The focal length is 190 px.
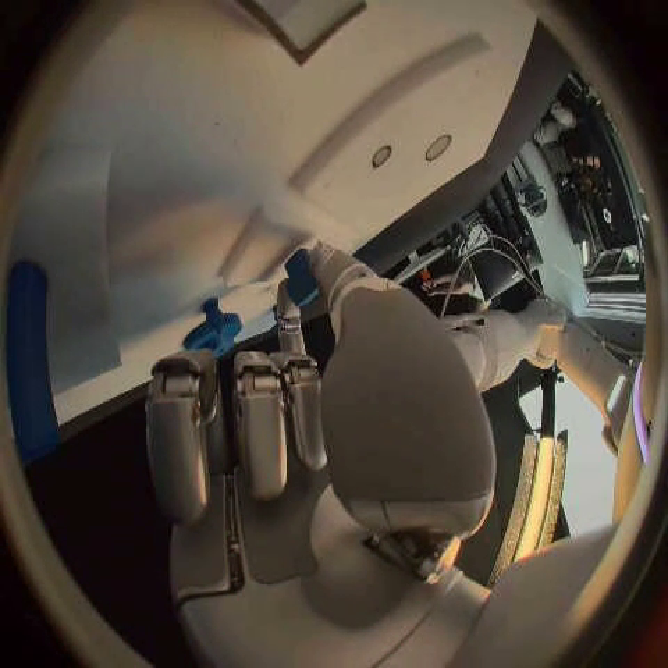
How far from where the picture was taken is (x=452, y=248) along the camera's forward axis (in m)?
1.187

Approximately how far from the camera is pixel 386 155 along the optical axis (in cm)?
7.8

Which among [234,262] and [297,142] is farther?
[234,262]

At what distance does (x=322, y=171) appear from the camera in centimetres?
7.1

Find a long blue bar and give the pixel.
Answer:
[28,362]

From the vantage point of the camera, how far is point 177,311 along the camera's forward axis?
0.326 feet

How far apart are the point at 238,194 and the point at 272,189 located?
0.016 meters

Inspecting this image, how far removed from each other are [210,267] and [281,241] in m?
0.043

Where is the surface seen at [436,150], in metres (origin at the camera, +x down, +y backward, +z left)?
(-0.097, -0.089, -0.070)

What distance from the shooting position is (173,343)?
129 millimetres

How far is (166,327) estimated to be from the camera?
104 mm

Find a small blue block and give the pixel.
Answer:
(299, 273)

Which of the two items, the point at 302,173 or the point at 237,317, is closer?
the point at 302,173

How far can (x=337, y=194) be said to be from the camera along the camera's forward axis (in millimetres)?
92

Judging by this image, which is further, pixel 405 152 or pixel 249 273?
pixel 249 273

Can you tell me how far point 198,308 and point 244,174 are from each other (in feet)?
0.304

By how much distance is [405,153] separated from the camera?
8.3 cm

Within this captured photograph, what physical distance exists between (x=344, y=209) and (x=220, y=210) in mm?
77

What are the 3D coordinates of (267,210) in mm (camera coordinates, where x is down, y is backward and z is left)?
(-47, -80, 30)
